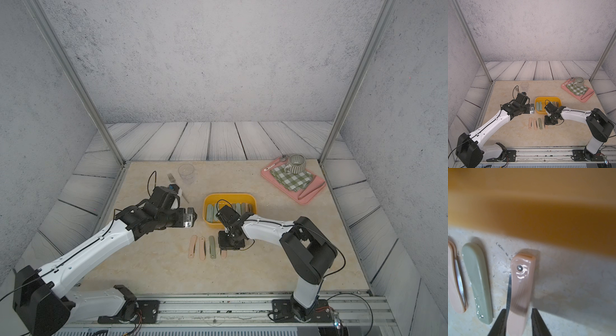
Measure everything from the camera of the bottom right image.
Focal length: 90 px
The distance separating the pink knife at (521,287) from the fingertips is 0.027 meters.
